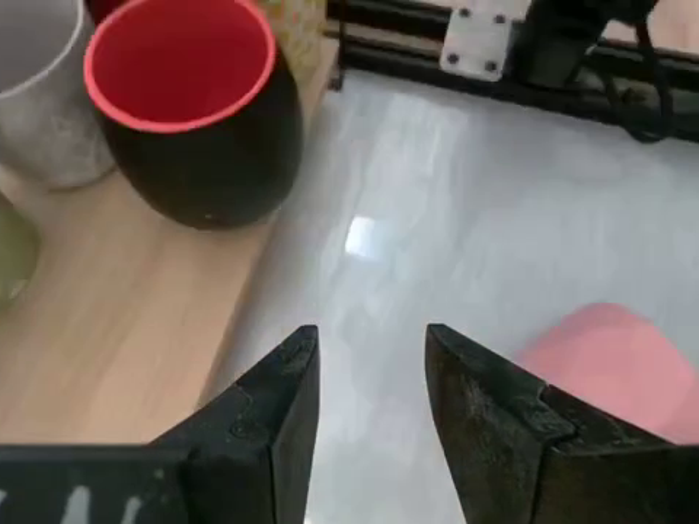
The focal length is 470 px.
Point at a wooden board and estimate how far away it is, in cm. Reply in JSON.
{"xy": [83, 368], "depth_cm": 25.4}
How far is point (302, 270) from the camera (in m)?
0.33
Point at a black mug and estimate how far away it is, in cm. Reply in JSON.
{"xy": [192, 92], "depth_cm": 25.2}
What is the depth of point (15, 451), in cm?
3.5
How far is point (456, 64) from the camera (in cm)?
36.8
